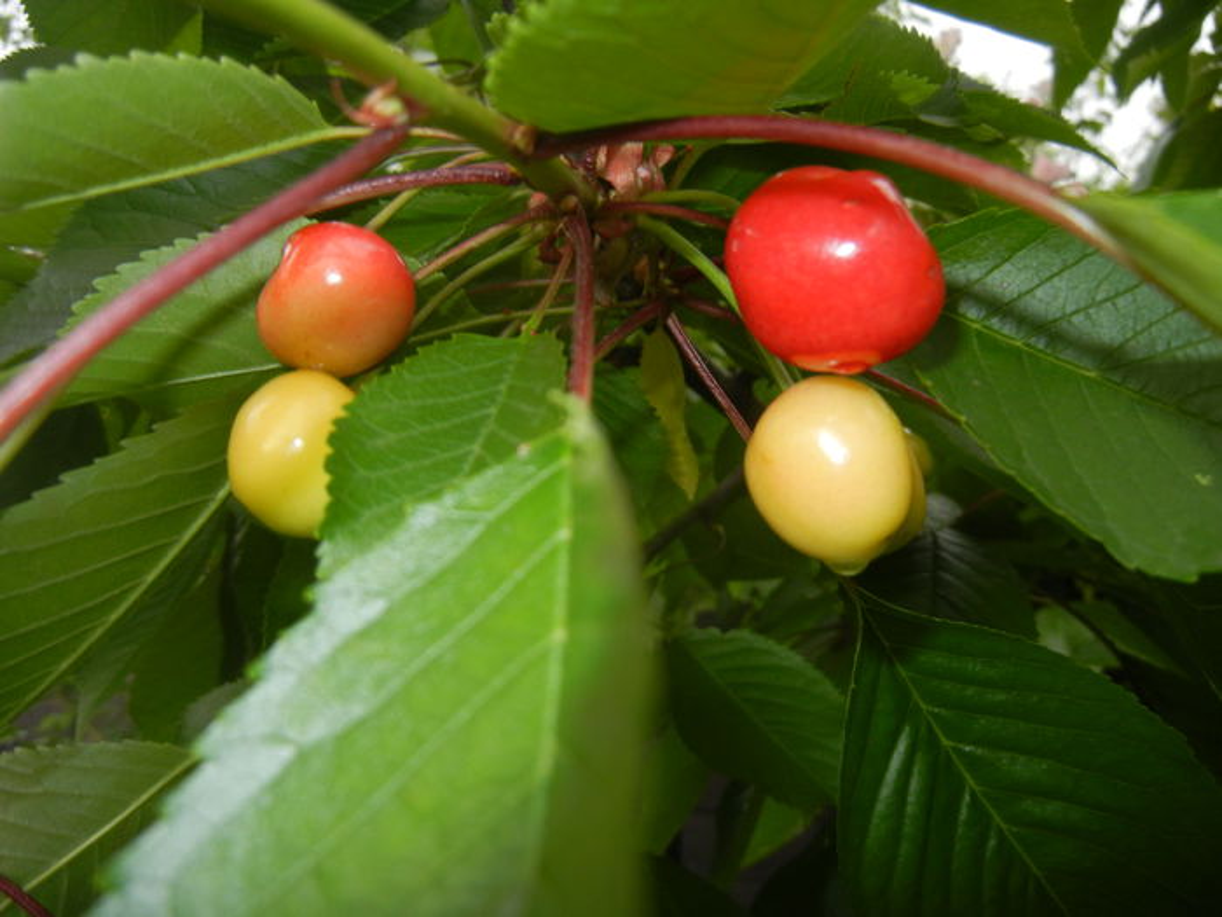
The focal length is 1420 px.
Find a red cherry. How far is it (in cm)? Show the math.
Position in the image: (833, 269)
Endpoints: (742, 205), (924, 334)
Apparent size = sqrt((924 - 742)^2 + (334 - 205)^2) = 223 px
Actual size ≈ 2.0 cm
Distance from the camera = focal length * actual size / apparent size = 1420 * 2.0 / 223 = 12.7 cm
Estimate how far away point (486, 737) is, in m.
0.10
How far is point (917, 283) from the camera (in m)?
0.13
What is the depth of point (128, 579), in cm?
17.0
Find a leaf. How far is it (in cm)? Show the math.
Position in the image: (437, 723)
Endpoints: (96, 912), (631, 545)
Apparent size = sqrt((631 - 96)^2 + (912 - 545)^2) = 649 px
Actual size ≈ 4.4 cm
Distance from the camera = focal length * actual size / apparent size = 1420 * 4.4 / 649 = 9.6 cm
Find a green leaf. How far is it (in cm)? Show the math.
Position in the image: (435, 430)
Endpoints: (323, 530), (556, 339)
Apparent size = sqrt((556 - 323)^2 + (530 - 339)^2) = 301 px
Actual size ≈ 2.8 cm
Distance from the camera = focal length * actual size / apparent size = 1420 * 2.8 / 301 = 13.2 cm
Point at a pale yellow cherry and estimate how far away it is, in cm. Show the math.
Position in the image: (833, 472)
Endpoints: (795, 386), (871, 559)
Apparent size = sqrt((871 - 795)^2 + (559 - 386)^2) = 189 px
Actual size ≈ 1.7 cm
Distance from the camera = focal length * actual size / apparent size = 1420 * 1.7 / 189 = 12.8 cm
